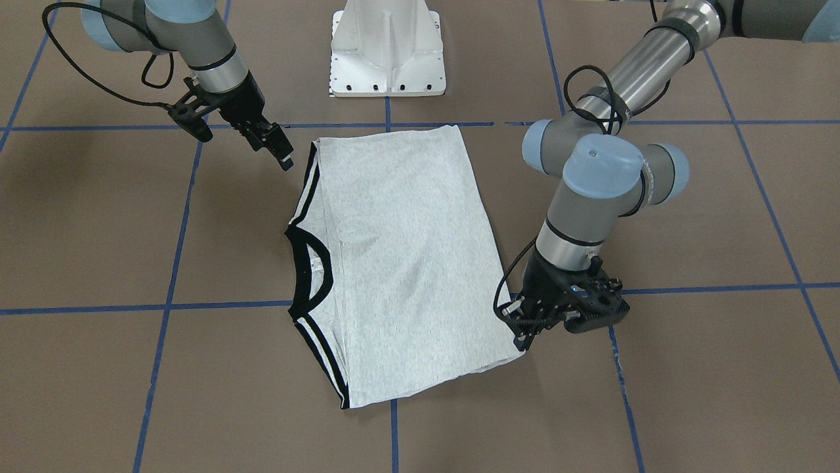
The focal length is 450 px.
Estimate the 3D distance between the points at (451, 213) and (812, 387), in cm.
71.3
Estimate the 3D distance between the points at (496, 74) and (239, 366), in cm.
83.4
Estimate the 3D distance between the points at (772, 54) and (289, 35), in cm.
120.9
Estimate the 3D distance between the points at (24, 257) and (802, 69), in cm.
177.0
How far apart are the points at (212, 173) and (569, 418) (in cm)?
82.1
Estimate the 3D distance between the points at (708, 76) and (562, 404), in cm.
89.0
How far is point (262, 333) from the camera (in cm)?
79.8
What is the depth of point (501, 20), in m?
1.144
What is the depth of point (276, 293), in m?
0.830
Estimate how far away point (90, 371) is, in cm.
75.9
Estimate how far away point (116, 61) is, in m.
1.037
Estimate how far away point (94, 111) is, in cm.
97.4
